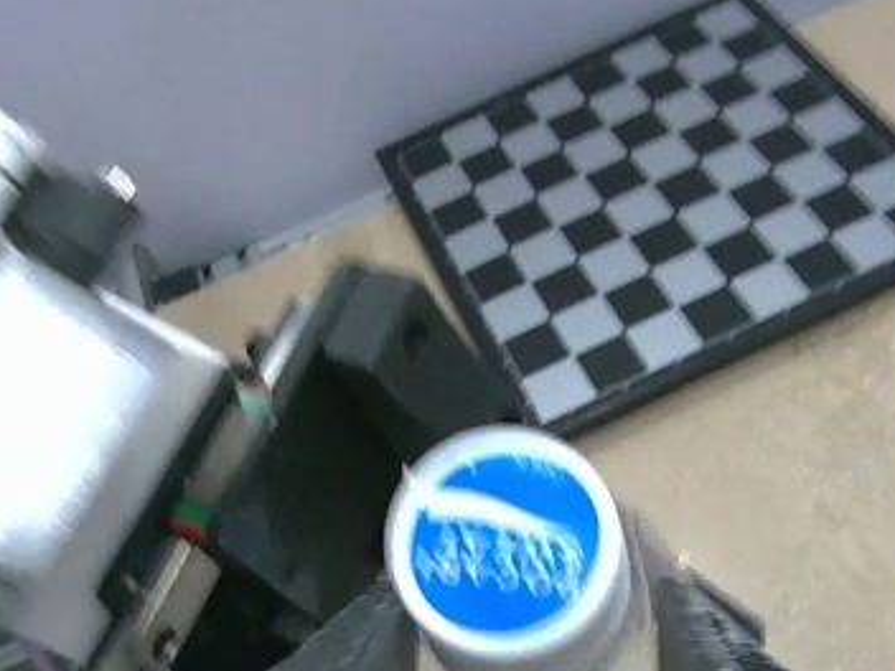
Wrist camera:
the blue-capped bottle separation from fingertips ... 3 centimetres
